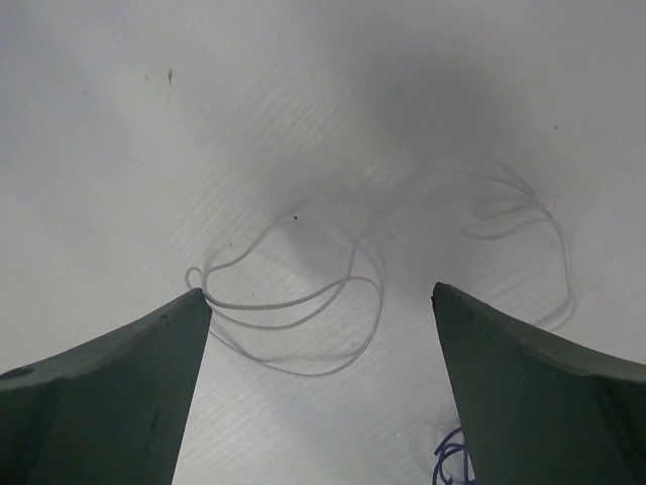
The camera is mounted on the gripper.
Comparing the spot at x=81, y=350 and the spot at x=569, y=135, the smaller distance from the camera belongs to the spot at x=81, y=350.
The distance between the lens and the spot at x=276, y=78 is 184 mm.
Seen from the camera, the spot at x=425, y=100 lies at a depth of 172 mm.
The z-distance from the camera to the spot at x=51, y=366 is 78 mm.
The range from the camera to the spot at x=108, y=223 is 218 mm.
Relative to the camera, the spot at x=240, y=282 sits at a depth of 209 mm.
